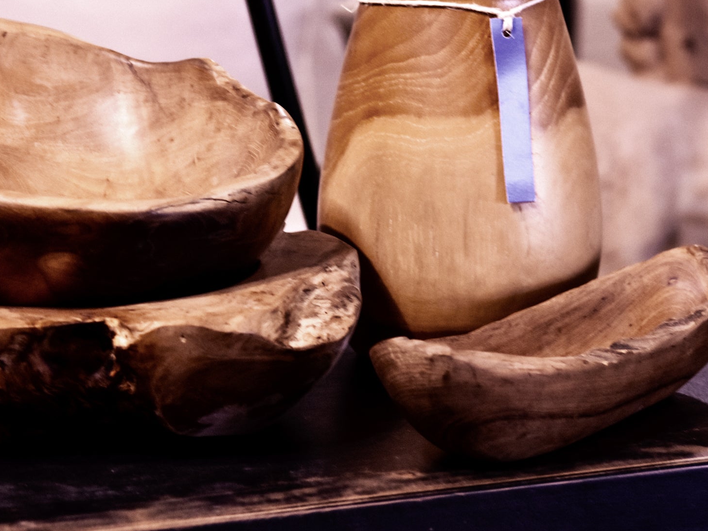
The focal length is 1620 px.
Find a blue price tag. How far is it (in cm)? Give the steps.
Pixel: (514, 109)
Edges: (500, 18), (522, 201)
Size in the image = √((522 - 500)² + (201 - 18)²) = 184 px
True size ≈ 11.1 cm
Depth = focal length × true size / size in the image = 1620 × 11.1 / 184 = 97.7 cm
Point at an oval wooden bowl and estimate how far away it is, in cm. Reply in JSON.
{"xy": [80, 347], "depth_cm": 88.1}
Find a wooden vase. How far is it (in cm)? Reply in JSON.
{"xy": [453, 140], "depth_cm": 98.3}
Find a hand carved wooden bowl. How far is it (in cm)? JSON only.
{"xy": [42, 163], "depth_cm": 106.9}
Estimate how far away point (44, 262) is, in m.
0.88
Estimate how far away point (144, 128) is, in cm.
107.6
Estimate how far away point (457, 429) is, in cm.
88.4
